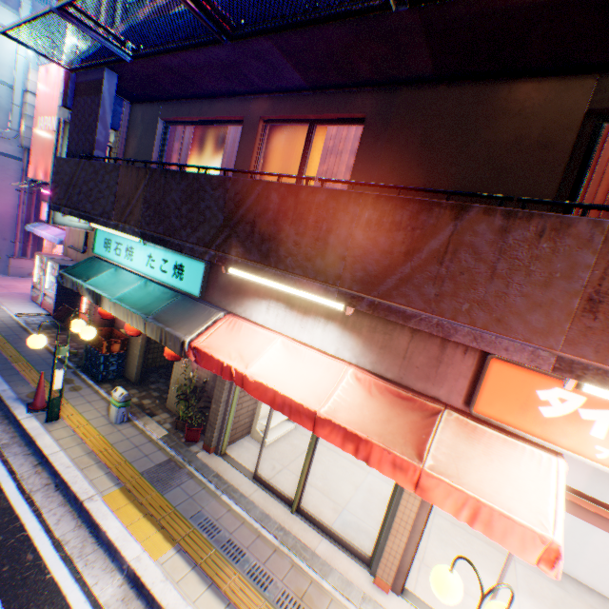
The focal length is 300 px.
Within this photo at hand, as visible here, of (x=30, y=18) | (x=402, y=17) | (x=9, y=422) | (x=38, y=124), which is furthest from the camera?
(x=38, y=124)

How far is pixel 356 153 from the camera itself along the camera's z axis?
4703 millimetres

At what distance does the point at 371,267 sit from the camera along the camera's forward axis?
3213 mm

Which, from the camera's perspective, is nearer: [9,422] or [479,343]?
[479,343]

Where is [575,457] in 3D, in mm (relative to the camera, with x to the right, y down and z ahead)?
(2790, 1574, 3139)

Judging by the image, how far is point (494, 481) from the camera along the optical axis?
3.19 meters

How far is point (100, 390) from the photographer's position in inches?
309

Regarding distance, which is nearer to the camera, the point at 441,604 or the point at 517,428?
the point at 517,428

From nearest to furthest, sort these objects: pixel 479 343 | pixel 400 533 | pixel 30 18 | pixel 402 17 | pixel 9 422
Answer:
pixel 479 343
pixel 402 17
pixel 400 533
pixel 30 18
pixel 9 422

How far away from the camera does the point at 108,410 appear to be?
7160 millimetres

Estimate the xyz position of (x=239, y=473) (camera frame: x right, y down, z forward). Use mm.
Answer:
(-1340, 3471, 6258)

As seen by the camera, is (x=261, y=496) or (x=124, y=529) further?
(x=261, y=496)

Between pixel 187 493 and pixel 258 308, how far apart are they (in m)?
3.56

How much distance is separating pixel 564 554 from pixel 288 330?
6806mm

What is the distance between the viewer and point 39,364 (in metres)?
8.30

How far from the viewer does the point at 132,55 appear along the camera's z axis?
5.40 meters

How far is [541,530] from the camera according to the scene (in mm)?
2758

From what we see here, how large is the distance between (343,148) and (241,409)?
573 centimetres

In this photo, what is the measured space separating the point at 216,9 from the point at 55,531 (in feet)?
25.2

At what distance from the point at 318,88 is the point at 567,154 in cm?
365

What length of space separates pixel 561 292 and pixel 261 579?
5.22m

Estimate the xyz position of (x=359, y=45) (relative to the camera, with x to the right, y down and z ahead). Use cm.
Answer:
(68, -323, 380)

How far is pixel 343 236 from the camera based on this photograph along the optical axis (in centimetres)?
337
